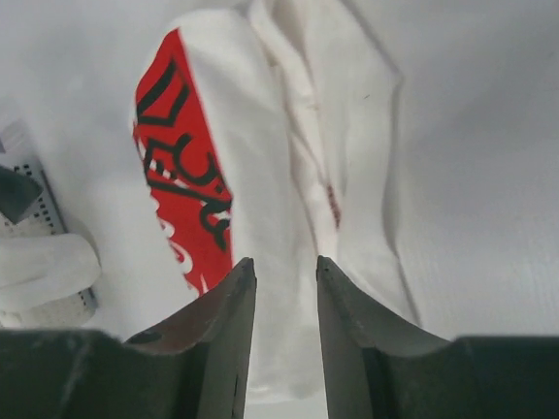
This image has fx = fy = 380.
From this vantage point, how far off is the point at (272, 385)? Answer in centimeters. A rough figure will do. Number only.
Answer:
26
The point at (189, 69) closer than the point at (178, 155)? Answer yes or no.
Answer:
Yes
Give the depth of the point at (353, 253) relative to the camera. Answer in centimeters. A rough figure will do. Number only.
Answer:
27
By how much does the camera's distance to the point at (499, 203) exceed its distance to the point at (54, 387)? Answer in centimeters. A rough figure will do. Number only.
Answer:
17
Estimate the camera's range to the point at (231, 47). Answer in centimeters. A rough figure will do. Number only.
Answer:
22
